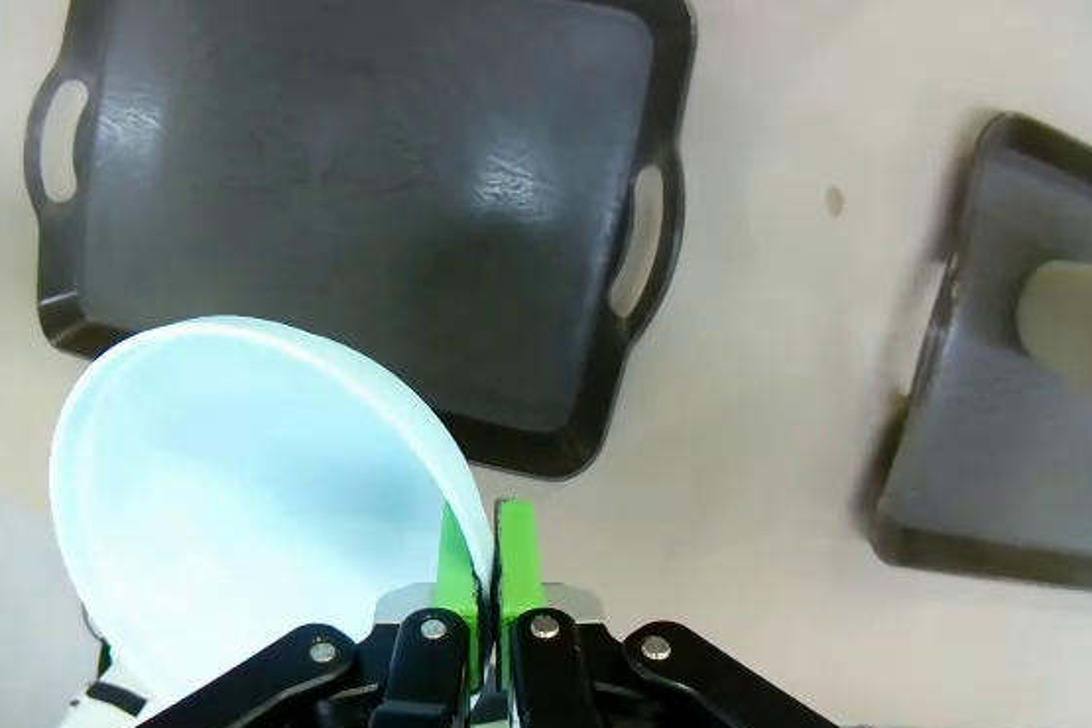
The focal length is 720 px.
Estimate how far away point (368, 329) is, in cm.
43.0
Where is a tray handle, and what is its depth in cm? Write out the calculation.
Position in the image: (634, 321)
Edges: (634, 338), (678, 157)
Span in pixels = √((678 - 634)² + (338 - 157)²) = 186 px
Physical span ≈ 9.9 cm
Distance = focal length × physical span / span in pixels = 720 × 9.9 / 186 = 38.3 cm
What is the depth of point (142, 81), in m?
0.418
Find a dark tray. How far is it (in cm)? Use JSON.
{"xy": [376, 142], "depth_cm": 40.3}
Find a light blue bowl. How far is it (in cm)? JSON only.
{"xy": [254, 483], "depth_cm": 15.9}
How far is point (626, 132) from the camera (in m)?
0.379
